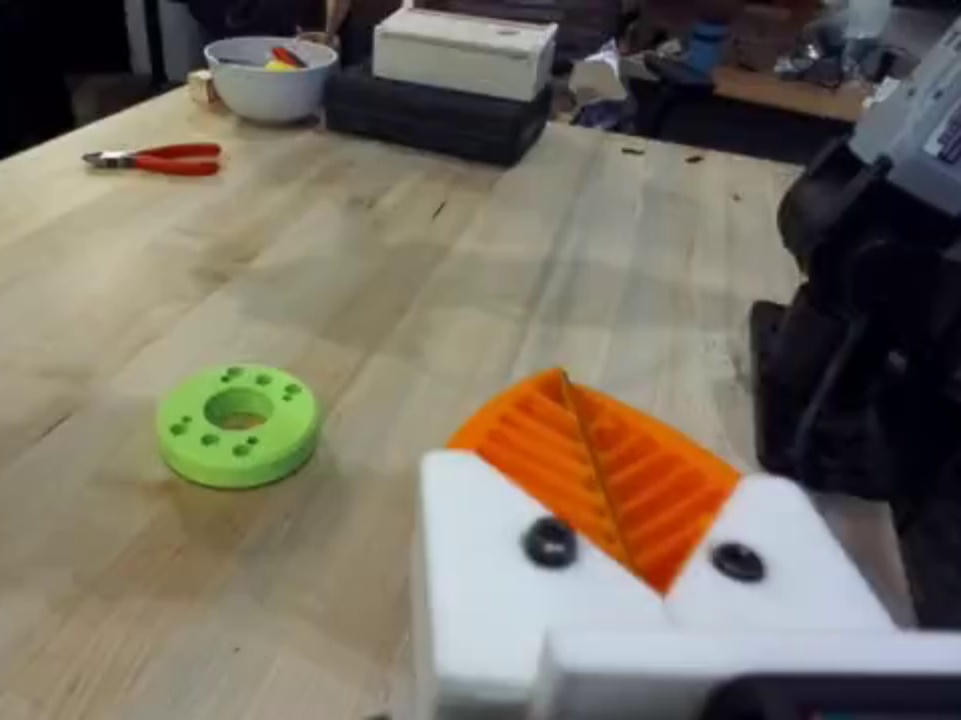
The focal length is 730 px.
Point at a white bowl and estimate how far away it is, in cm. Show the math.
Position in the image: (269, 97)
Edges: (213, 79), (325, 79)
Apparent size = 325 - 213 = 112 px
Actual size: about 12.4 cm
Distance from the camera = focal length * actual size / apparent size = 730 * 12.4 / 112 = 80.8 cm
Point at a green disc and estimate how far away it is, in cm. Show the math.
Position in the image: (239, 419)
Edges: (157, 426), (319, 426)
Apparent size = 319 - 157 = 162 px
Actual size: about 8.6 cm
Distance from the camera = focal length * actual size / apparent size = 730 * 8.6 / 162 = 38.8 cm
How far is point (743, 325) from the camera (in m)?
0.55
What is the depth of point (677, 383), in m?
0.49
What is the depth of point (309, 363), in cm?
47.7
